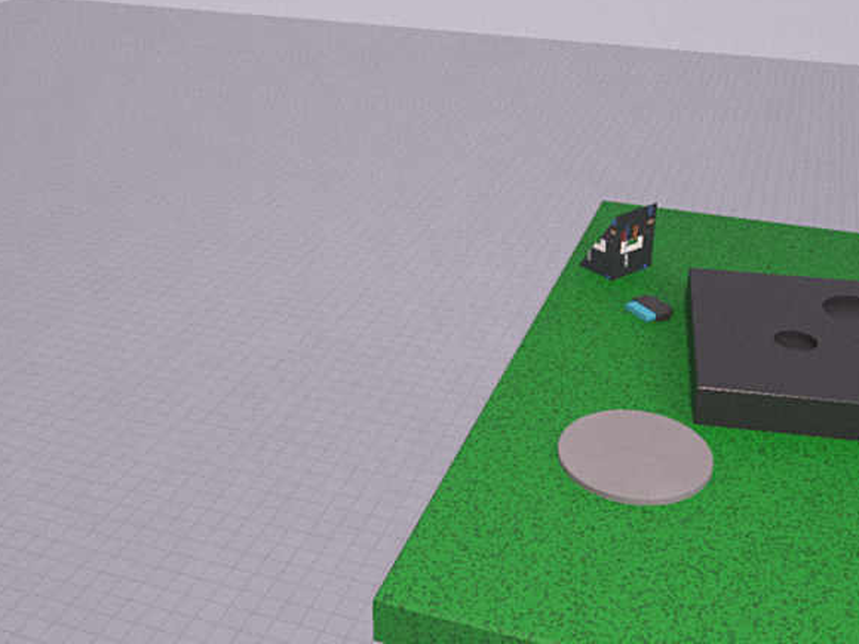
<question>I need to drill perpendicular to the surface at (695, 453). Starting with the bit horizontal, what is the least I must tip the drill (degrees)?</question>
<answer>90</answer>
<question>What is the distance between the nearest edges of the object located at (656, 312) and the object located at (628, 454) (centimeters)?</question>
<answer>12.5</answer>
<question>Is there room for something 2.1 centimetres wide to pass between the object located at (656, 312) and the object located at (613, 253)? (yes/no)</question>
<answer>yes</answer>
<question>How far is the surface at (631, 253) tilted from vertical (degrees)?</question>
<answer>0</answer>
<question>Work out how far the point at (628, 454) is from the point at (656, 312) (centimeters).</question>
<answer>17.9</answer>
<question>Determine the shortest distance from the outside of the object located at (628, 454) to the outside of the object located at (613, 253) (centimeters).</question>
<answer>19.4</answer>
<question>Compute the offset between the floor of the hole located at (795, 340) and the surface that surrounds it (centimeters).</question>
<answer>0.6</answer>
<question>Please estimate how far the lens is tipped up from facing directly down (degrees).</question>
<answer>62</answer>
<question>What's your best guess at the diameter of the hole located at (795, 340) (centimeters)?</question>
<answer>2.8</answer>
